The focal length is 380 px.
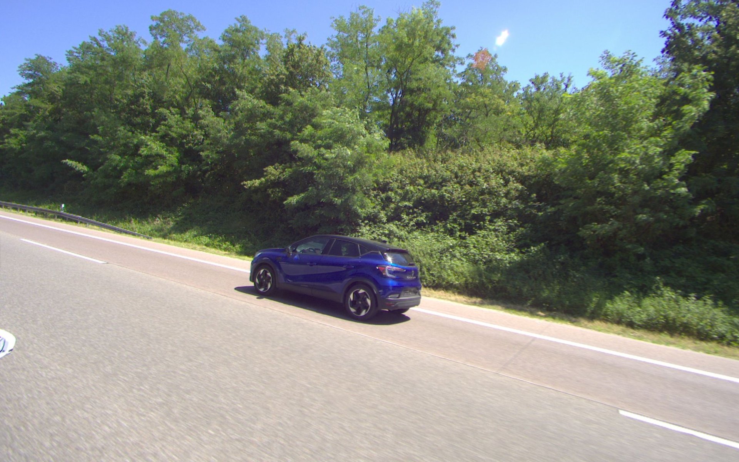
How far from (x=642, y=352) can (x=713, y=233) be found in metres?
10.2

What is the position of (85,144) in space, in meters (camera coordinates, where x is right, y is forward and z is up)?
(-29.92, 39.74, 9.77)

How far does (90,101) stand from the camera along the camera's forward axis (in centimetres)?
4251

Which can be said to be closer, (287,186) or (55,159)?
(287,186)

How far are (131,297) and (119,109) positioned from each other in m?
40.7

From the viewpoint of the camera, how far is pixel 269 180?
2219 cm

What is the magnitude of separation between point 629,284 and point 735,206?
4707mm

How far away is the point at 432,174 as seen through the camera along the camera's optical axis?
2152 cm

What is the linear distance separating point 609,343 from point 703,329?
190 inches

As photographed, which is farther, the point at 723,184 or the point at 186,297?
the point at 723,184

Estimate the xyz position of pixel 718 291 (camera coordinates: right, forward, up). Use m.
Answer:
(11.10, 12.16, -1.55)

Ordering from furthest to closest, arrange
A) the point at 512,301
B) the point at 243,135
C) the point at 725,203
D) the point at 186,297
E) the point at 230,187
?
the point at 230,187, the point at 243,135, the point at 725,203, the point at 512,301, the point at 186,297

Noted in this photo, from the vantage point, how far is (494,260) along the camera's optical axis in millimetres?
16109

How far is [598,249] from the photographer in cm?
1557

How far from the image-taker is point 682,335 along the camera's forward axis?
11.4 m

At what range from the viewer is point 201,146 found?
28.3 metres

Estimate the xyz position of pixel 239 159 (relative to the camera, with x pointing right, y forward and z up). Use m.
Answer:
(-10.35, 29.81, 6.19)

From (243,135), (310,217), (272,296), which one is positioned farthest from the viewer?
(243,135)

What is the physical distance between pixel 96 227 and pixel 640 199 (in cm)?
3185

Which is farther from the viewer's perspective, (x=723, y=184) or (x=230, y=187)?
(x=230, y=187)

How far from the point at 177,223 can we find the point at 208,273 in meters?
18.7

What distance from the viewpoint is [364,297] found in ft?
23.9

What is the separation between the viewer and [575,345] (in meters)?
8.15
